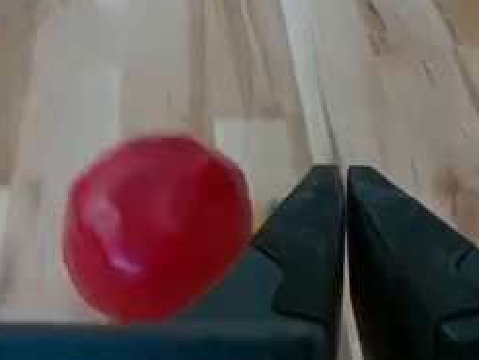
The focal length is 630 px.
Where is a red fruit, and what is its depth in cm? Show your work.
Position in the image: (158, 213)
Endpoints: (76, 285), (230, 162)
Size in the image = sqrt((230 - 76)^2 + (285 - 162)^2) = 197 px
Real size: about 6.5 cm
Depth = focal length * real size / size in the image = 630 * 6.5 / 197 = 20.8 cm
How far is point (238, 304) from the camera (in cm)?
6.0
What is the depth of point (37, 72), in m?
0.310
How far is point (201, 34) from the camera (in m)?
0.339
